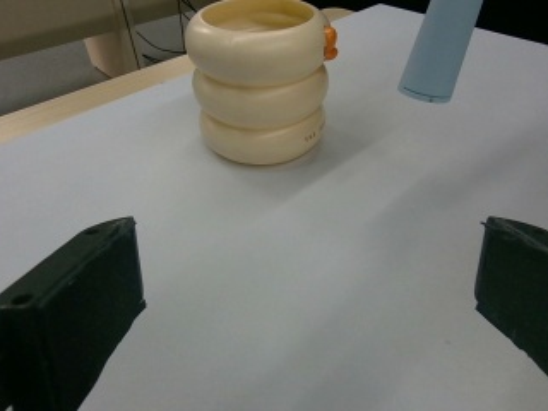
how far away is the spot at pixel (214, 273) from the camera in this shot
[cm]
approx. 22.4 cm

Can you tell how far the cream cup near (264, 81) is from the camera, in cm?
approx. 24.1 cm

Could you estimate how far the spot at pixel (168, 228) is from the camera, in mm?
approx. 250 mm

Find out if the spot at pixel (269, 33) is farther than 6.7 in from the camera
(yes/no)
yes

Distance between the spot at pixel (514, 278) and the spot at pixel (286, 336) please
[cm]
approx. 13.4 cm

